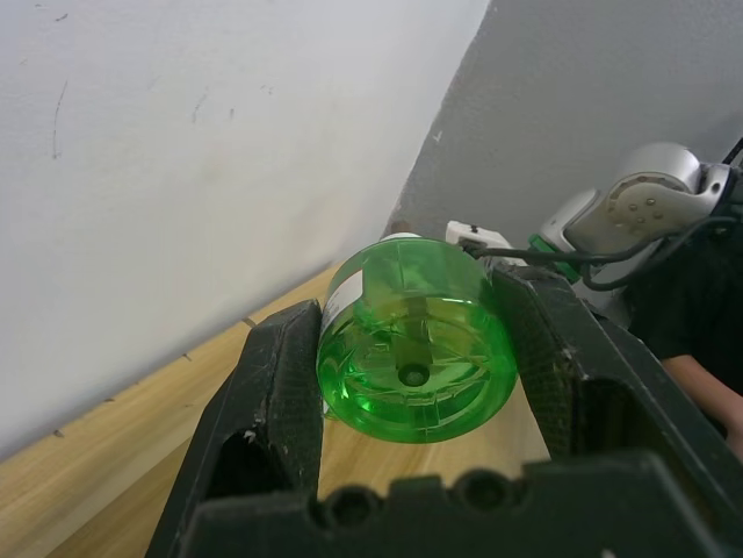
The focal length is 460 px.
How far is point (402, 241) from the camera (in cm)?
10.9
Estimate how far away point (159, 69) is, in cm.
19.3
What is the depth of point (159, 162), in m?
0.22
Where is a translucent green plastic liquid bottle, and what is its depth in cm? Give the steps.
Position in the image: (416, 363)
Edges: (380, 242), (437, 441)
Size in the image = sqrt((437 - 380)^2 + (441 - 242)^2) = 207 px
True size: about 4.7 cm
Distance = focal length * true size / size in the image = 460 * 4.7 / 207 = 10.4 cm
